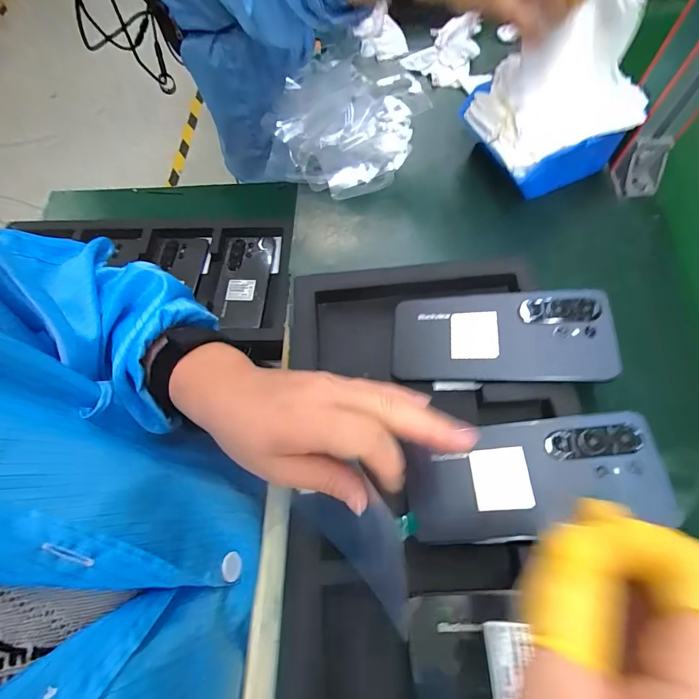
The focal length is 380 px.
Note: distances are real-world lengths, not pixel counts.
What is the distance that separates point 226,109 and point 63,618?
921 mm

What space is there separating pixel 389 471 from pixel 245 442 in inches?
3.23

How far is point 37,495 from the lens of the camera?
0.168 metres

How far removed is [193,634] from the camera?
22.8cm

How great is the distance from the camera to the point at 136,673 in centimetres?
17.3

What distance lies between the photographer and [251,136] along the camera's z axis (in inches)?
33.09

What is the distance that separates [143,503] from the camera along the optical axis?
0.690 feet

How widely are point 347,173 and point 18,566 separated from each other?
1.422ft

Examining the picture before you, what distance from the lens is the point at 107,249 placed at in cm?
30.1

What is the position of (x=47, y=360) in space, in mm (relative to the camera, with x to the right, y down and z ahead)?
(-172, 6, 215)

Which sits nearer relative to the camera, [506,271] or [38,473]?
[38,473]

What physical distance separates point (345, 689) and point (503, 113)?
1.661 ft

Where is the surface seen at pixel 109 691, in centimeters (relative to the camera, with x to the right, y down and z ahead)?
(-10.2, 14.5, 16.0)

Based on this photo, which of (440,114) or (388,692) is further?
(440,114)

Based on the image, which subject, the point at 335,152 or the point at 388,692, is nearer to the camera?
the point at 388,692

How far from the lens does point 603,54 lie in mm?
336

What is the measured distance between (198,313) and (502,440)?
239 mm

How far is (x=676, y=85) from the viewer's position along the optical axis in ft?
1.100

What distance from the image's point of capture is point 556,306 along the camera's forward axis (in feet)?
0.994

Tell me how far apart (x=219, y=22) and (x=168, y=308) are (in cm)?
66.4

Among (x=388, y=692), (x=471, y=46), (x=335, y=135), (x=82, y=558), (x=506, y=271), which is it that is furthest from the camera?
(x=471, y=46)

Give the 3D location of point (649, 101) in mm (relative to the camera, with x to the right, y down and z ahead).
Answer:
(286, -236, 358)

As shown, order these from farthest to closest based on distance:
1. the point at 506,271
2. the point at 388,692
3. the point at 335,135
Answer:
the point at 335,135
the point at 506,271
the point at 388,692
